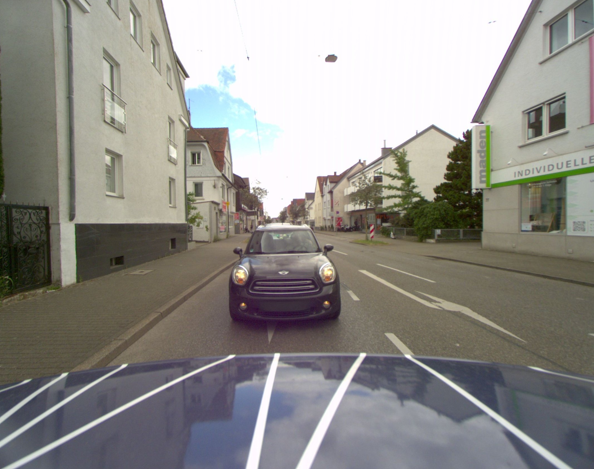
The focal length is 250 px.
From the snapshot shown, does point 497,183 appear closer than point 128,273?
No

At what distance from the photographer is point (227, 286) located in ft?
12.9

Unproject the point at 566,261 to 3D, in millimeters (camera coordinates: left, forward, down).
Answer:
(-9799, 10218, 964)

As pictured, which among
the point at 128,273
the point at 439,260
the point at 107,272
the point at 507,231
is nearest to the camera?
the point at 107,272

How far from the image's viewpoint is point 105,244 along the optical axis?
6.95 m

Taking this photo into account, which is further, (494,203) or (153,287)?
(494,203)

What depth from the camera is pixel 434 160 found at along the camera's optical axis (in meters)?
31.2

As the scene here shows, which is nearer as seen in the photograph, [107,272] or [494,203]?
[107,272]

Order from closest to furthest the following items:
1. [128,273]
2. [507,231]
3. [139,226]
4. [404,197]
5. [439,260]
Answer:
[128,273] → [139,226] → [439,260] → [507,231] → [404,197]

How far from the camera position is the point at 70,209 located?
5.56 meters

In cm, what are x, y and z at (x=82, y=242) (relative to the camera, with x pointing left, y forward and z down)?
(550, 606, 20)

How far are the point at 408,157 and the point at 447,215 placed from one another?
15513 mm

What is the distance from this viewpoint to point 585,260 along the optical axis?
968cm

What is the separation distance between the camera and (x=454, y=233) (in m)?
18.4

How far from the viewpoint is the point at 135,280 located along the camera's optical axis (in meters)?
7.04

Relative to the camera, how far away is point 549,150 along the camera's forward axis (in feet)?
35.0

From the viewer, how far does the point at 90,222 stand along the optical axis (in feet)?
21.0

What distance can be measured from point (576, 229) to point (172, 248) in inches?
645

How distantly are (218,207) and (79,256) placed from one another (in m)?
17.1

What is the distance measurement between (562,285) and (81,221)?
1256 centimetres

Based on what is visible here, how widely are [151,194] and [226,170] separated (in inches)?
731

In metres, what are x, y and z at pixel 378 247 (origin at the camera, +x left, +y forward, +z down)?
(-5.37, 17.74, 0.83)

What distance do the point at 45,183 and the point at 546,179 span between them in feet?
53.5
